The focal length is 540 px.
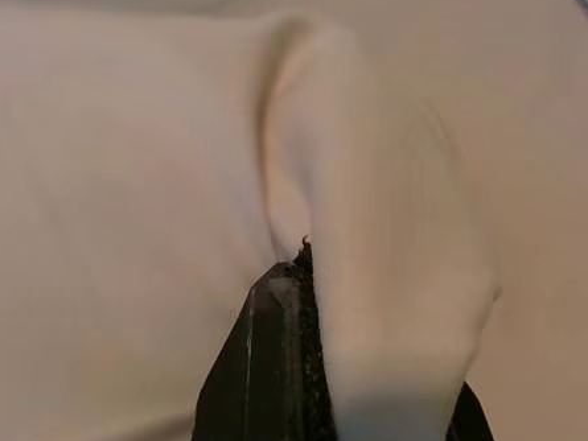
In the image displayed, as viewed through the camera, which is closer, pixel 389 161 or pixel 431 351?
pixel 431 351

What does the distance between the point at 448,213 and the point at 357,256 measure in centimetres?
2.0

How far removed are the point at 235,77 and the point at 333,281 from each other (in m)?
0.067

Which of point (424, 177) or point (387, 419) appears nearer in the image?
point (387, 419)

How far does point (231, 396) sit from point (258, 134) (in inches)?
2.51

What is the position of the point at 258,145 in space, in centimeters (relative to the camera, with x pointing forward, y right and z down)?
(11.4, -0.8, -1.6)

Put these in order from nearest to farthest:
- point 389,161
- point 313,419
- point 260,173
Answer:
point 313,419
point 389,161
point 260,173

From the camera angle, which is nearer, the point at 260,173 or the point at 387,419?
the point at 387,419

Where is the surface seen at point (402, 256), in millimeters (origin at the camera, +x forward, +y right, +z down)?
(74, 15, 5)

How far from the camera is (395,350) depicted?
6.6 cm

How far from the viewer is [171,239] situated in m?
0.115

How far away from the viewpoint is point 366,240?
0.074 m

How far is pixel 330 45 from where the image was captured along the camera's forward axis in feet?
0.385

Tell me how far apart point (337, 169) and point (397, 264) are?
0.063 ft

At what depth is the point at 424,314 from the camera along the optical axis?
6.9 centimetres

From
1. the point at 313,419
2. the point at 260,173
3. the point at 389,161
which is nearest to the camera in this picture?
the point at 313,419

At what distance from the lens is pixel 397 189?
8.3cm

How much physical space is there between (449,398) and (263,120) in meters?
0.071

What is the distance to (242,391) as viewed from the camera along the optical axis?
0.065m

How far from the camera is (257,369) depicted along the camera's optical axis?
0.067m

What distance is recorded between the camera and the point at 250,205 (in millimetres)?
112

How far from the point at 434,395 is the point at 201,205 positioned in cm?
6.8

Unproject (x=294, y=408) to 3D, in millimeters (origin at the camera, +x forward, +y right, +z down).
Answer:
(63, 0, 22)
